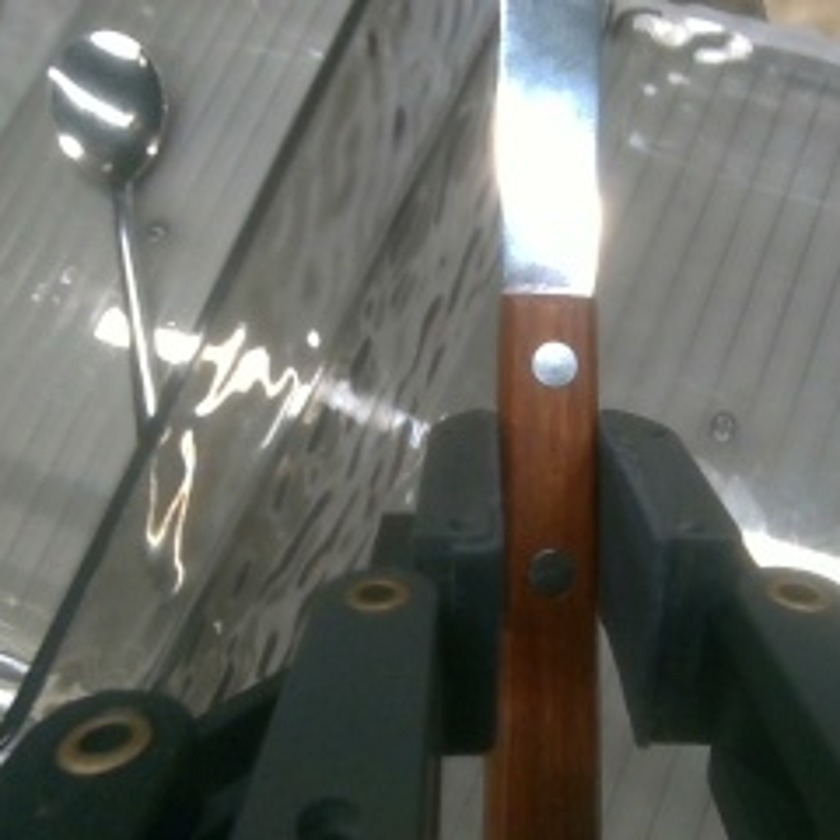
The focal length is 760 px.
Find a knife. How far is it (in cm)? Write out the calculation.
Position in the image: (544, 757)
Edges: (500, 419), (595, 420)
Span in the image = √((595 − 500)² + (420 − 419)²) = 95 px
Real span ≈ 1.1 cm
Depth = focal length × real span / span in the image = 760 × 1.1 / 95 = 8.8 cm
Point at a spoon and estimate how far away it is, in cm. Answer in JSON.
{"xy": [110, 106], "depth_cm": 23.2}
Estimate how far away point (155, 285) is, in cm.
23.3
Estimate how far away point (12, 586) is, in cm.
20.9
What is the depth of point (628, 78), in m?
0.241
